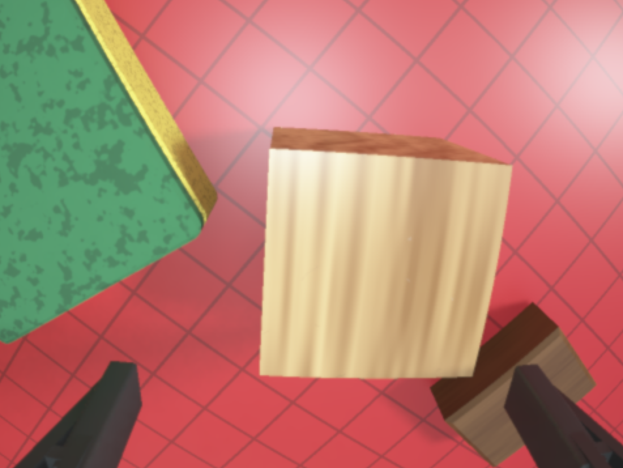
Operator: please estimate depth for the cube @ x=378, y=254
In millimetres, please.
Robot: approx. 86mm
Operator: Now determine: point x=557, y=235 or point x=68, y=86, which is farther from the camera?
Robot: point x=557, y=235
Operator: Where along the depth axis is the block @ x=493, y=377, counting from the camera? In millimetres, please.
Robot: approx. 127mm
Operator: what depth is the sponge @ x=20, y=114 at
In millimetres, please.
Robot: approx. 86mm
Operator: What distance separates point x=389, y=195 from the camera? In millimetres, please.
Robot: approx. 83mm
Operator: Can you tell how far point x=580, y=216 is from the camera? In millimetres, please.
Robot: approx. 132mm
